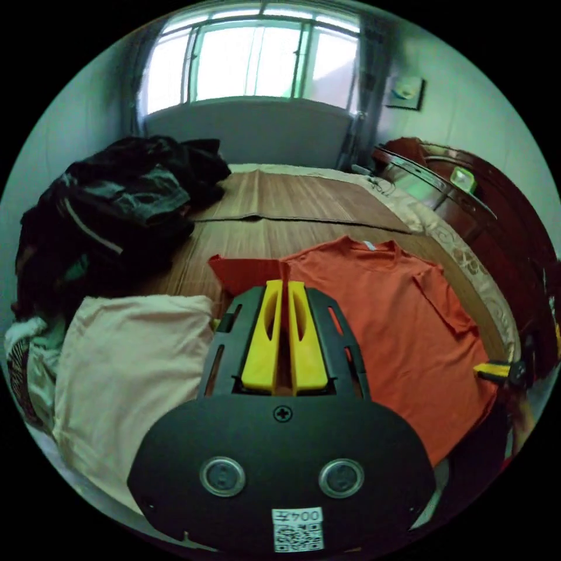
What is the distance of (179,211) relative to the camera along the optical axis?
517 mm

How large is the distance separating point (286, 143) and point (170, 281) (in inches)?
85.02

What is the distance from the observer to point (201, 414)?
0.04 m

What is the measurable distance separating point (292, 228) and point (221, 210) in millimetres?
352

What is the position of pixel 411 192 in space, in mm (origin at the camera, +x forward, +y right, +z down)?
(1131, 1219, -888)

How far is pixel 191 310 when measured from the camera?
0.27m

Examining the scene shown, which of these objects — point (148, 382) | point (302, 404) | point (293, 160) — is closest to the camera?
point (302, 404)

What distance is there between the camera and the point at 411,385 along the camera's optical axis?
0.943 ft

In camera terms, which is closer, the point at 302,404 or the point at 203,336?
the point at 302,404

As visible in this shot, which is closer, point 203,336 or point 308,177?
point 203,336

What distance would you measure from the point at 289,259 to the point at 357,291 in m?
0.23

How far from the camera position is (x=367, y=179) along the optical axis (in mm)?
1412

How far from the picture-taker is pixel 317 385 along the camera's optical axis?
0.200ft

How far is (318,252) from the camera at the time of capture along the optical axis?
1.819 ft

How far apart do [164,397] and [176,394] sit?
0.077ft

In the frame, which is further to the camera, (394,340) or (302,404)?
(394,340)

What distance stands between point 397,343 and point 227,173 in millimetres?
1190

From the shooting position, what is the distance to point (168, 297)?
29.3 cm

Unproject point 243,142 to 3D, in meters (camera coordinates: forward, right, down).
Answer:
(1.450, -0.469, -1.656)

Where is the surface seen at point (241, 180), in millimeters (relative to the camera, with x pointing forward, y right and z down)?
(997, -296, -739)

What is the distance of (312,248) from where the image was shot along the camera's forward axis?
0.56m

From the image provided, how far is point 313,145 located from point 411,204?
1553 mm

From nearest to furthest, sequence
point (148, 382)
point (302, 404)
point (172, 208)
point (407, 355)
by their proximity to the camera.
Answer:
point (302, 404) < point (148, 382) < point (407, 355) < point (172, 208)
